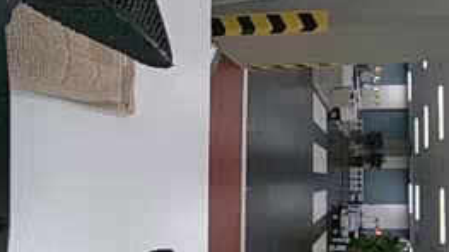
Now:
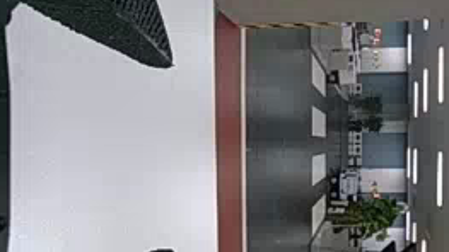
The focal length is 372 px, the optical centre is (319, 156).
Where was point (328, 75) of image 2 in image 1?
[330, 112]
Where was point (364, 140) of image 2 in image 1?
[365, 176]
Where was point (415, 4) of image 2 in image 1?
[414, 47]
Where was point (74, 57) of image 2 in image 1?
[56, 131]
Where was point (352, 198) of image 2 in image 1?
[354, 235]
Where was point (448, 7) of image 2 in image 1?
[446, 50]
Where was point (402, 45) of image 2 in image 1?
[402, 82]
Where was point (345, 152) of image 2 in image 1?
[347, 188]
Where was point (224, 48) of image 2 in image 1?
[226, 88]
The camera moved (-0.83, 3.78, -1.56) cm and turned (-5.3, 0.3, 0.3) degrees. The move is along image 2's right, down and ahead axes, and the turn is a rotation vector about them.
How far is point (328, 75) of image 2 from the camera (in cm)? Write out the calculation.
In image 1: (330, 112)
Lens distortion: small
With the camera's turn undone = (330, 112) rotated by (5.3, -0.3, -0.3) degrees = (328, 77)
Parallax in y = 77 - 75 = 2 px, too small to triangulate
Depth ≈ 817.2 cm
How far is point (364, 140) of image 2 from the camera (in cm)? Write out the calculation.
In image 1: (365, 176)
Lens distortion: small
With the camera's turn undone = (365, 176) rotated by (5.3, -0.3, -0.3) degrees = (363, 141)
Parallax in x = 363 - 364 = -1 px, too small to triangulate
Depth ≈ 921.9 cm
